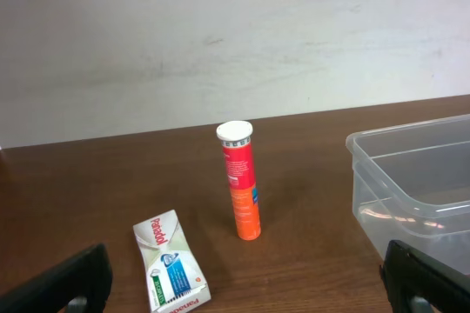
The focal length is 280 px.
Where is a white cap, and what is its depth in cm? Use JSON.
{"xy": [234, 130], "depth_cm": 26.7}
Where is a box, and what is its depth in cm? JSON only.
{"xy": [176, 282], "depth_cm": 25.0}
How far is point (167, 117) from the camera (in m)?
0.632
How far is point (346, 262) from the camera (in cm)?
28.7
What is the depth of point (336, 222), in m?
0.337
